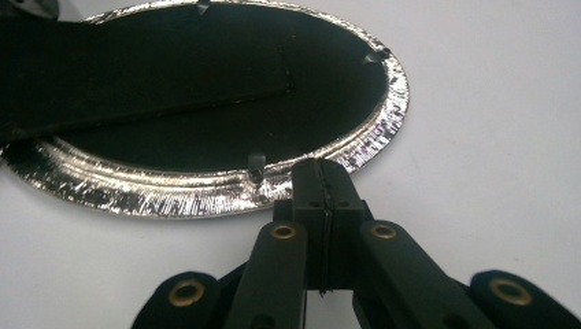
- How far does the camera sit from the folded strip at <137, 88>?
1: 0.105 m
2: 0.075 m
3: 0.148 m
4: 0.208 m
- 1
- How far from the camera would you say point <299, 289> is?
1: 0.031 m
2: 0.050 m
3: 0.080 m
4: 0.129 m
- 2
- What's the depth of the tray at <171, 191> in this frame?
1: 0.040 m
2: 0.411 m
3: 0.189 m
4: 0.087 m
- 4
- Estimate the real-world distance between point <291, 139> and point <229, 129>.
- 0.022 m
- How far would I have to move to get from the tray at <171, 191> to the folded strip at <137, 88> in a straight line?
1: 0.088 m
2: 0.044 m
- 2
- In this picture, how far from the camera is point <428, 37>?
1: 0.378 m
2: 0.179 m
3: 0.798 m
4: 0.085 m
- 2
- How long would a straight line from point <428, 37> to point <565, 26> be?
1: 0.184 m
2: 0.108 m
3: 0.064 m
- 2
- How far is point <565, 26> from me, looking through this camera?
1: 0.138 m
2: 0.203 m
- 2
